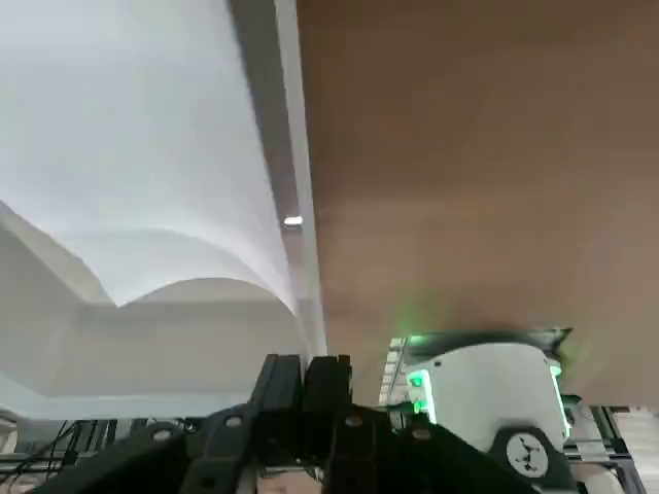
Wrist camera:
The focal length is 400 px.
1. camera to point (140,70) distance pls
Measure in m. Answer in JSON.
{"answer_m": 0.192}
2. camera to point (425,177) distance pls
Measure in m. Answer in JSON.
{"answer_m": 0.254}
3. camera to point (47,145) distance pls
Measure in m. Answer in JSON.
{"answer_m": 0.226}
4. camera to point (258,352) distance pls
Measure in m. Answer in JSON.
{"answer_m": 0.348}
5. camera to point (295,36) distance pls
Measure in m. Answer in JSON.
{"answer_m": 0.174}
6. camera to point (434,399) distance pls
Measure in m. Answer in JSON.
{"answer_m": 0.432}
